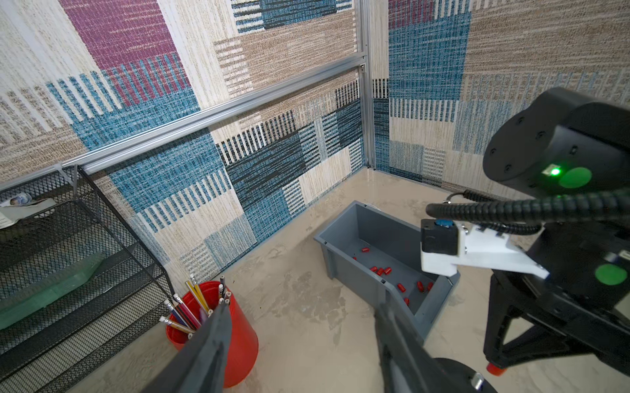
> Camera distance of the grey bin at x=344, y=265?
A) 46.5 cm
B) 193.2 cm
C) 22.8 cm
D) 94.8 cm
A
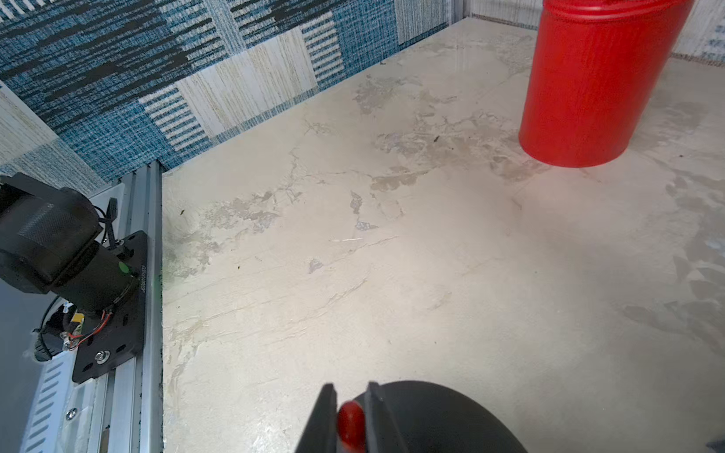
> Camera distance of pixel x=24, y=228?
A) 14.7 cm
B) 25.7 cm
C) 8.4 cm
B
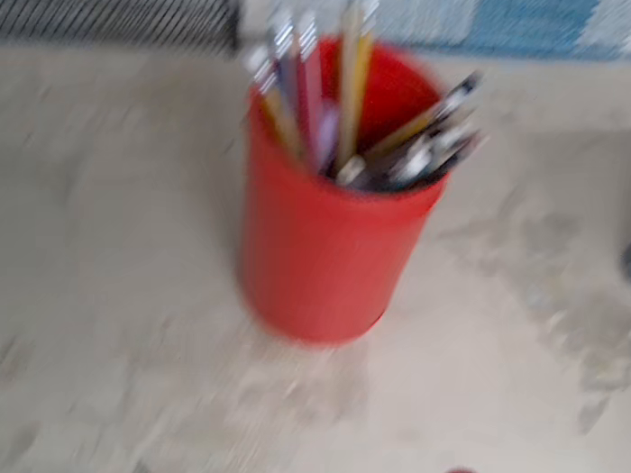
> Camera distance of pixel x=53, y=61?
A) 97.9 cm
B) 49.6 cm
B
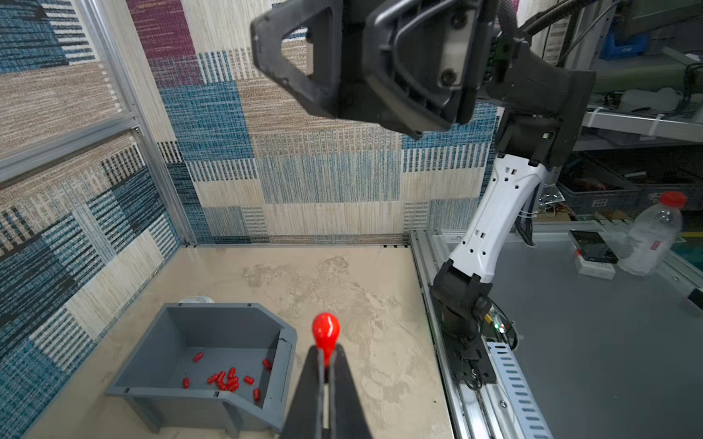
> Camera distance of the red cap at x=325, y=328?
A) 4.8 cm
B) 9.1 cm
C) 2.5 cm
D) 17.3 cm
B
